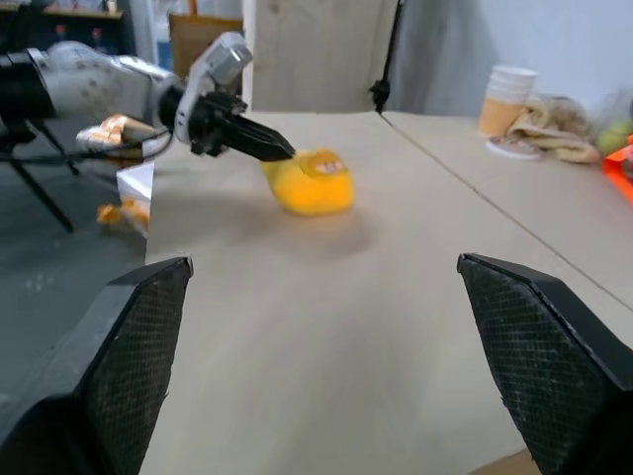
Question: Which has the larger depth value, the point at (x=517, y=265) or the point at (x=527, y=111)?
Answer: the point at (x=527, y=111)

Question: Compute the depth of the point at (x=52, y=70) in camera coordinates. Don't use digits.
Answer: thirty-three centimetres

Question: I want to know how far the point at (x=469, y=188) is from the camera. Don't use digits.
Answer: forty-nine centimetres

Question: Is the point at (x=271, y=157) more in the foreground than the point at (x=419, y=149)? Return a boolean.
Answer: true

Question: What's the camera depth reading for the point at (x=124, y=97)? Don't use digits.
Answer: thirty-six centimetres

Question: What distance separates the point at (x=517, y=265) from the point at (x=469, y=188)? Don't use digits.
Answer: forty-four centimetres

